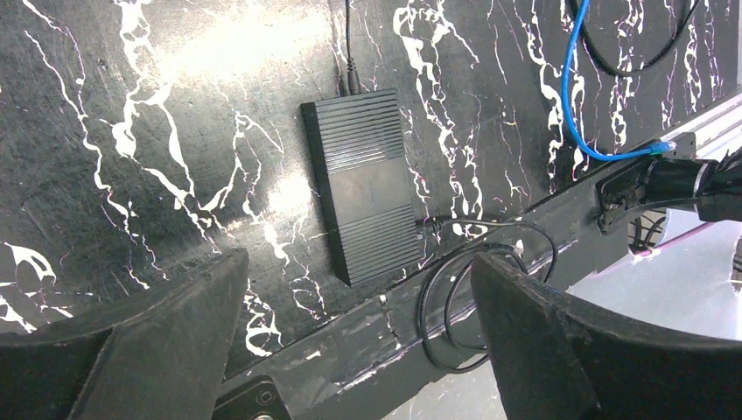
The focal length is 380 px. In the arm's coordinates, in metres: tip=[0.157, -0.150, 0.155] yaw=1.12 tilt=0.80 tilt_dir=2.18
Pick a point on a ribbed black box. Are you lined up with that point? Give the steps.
Ribbed black box: at (353, 126)
Spot straight below the gripper: (270, 202)
Offset right in the image ≈ 0.056 m
Offset up in the image ≈ 0.055 m
Image right, in the arm's axes = (cos(yaw), sin(yaw)) = (cos(1.12), sin(1.12)) = (0.436, 0.900)
Image up, in the arm's axes = (-sin(yaw), cos(yaw)) = (-0.900, 0.436)
Move = offset right × image right + offset up × image up = 0.056 × (0.436, 0.900) + 0.055 × (-0.900, 0.436) = (-0.025, 0.074) m
Goal = tip + move = (0.157, -0.150) + (-0.025, 0.074) = (0.132, -0.076) m
Length of the move = √((-0.025)² + 0.074²) = 0.078 m
Lined up (within 0.02 m)? 0.078 ≥ 0.02, so no
